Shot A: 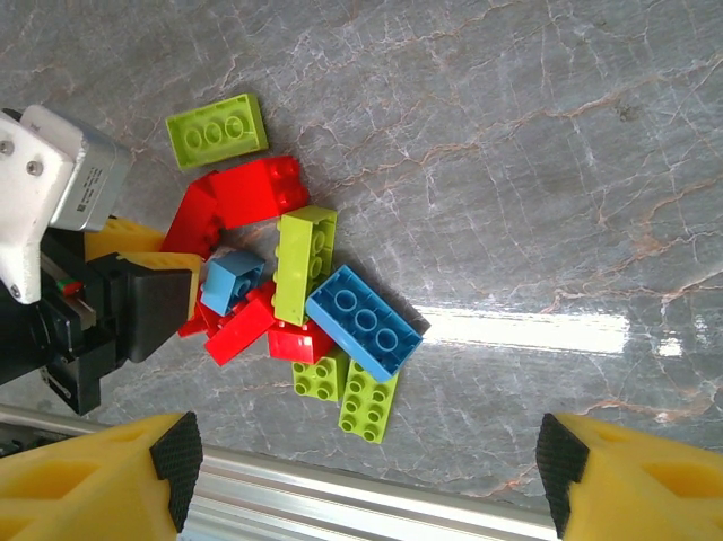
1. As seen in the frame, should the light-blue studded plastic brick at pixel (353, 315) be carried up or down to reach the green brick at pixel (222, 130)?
Up
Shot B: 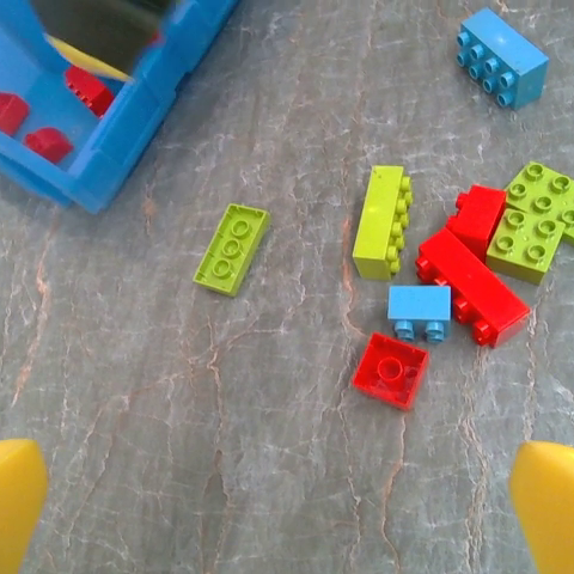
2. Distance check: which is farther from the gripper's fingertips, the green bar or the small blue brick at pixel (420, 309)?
The green bar
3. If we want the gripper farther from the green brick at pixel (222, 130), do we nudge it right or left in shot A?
Right
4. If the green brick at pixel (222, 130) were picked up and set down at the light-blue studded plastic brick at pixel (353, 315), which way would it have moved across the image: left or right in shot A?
Right
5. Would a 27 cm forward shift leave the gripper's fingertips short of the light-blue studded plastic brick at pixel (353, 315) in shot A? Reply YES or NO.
NO
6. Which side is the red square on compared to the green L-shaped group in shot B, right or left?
Left
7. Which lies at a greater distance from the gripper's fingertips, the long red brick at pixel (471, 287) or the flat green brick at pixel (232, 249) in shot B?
The flat green brick
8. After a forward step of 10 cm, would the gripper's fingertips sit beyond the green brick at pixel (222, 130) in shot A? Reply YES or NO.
NO
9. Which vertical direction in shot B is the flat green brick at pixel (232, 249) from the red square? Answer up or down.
Up
